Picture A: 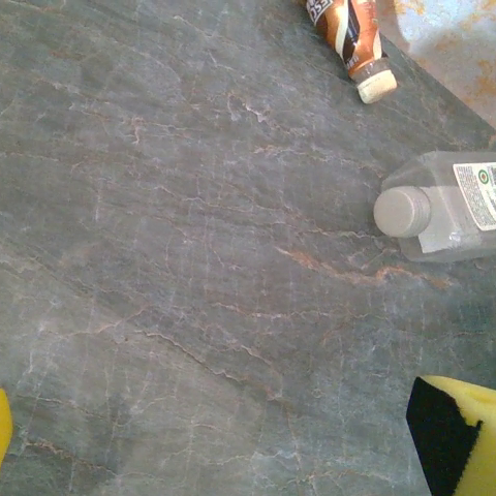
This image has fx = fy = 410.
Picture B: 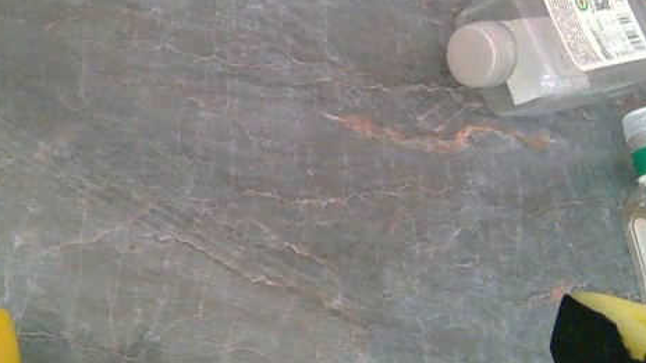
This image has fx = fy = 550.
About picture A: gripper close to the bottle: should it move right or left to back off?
left

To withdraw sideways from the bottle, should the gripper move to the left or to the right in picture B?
left

